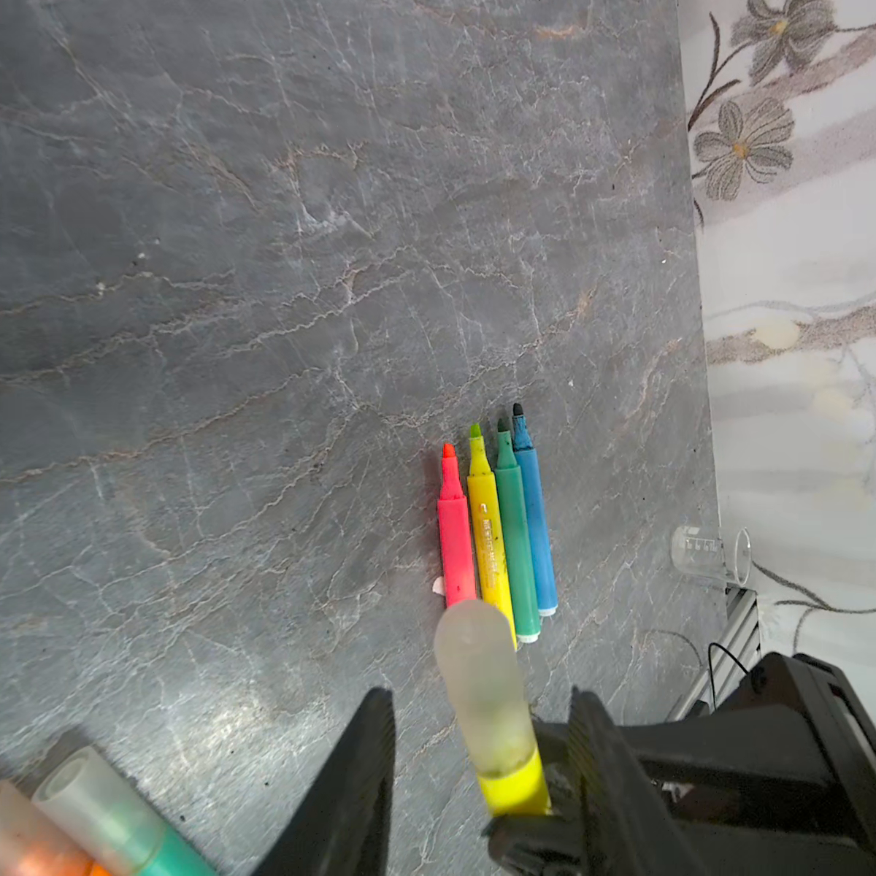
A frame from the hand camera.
The approach-axis offset between the TCP and the green pen located at (510, 476) is 6.8 in.
Only counting the approach direction, the yellow pen located at (486, 524) is forward of the fingertip plane by 5.8 in.
The axial distance from the jaws to the translucent pen cap located at (87, 798) is 0.8 in.
In the gripper frame, the vertical correction needed to align with the translucent pen cap located at (87, 798) is 2.4 in down.
For the fingers to line up with the translucent pen cap located at (87, 798), the hand should shift 4.4 in left.
